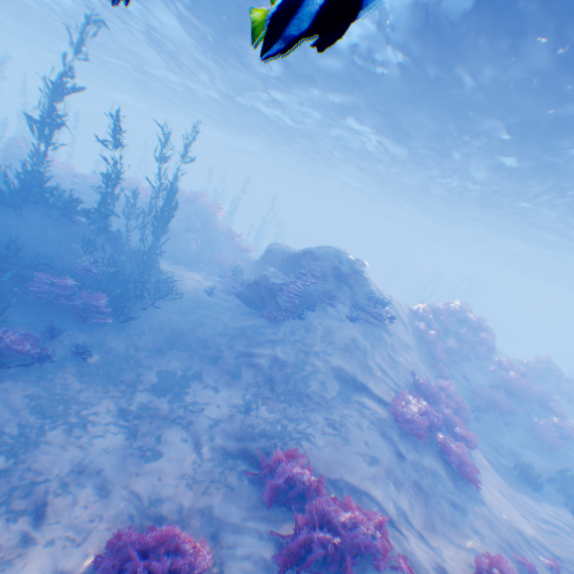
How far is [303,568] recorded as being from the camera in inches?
211

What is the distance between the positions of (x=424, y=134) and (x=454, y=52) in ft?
24.7

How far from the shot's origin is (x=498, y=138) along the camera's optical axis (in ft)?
52.0

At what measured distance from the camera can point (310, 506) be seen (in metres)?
6.39

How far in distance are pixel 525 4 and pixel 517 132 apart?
7296mm

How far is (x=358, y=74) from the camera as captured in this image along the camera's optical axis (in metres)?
15.3

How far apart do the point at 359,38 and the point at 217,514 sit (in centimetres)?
1633

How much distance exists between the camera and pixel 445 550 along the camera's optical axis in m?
6.88

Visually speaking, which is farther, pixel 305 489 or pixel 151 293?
pixel 151 293

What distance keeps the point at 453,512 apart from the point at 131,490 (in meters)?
7.72

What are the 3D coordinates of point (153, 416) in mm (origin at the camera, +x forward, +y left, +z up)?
(8211, 3473, -3374)

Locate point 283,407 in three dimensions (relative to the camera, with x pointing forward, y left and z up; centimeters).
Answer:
(924, 10, -352)

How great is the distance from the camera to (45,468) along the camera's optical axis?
6.48 meters

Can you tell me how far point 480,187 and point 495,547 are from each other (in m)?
22.6

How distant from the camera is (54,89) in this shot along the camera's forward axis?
10429mm

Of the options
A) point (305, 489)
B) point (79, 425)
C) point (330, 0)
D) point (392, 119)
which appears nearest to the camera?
point (330, 0)

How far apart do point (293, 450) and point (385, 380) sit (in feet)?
17.5

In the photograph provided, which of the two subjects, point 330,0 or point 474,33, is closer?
point 330,0

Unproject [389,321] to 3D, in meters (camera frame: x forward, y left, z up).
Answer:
(13.05, -4.21, -1.41)

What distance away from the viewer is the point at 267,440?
8238 mm

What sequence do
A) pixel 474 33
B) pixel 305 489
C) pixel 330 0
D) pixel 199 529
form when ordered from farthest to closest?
pixel 474 33
pixel 305 489
pixel 199 529
pixel 330 0

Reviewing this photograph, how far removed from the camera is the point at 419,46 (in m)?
11.8

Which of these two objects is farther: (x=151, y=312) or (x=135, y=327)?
(x=151, y=312)
